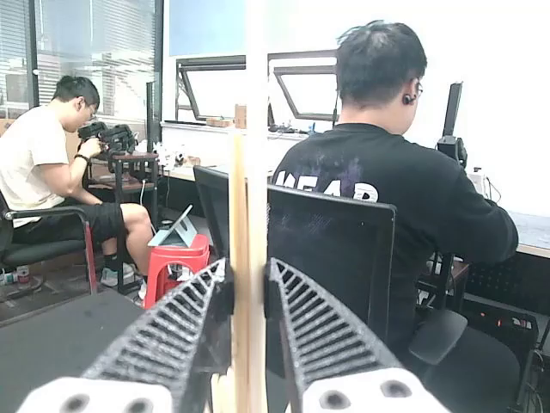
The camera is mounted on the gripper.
Q: distance camera the dark shirt at (344,184)
A: 2.4 ft
Q: Give me the range from the camera to point (171,132).
A: 9.6 ft
Q: Work out whether point (30,128) or point (426,251) is the more distant one.
A: point (30,128)
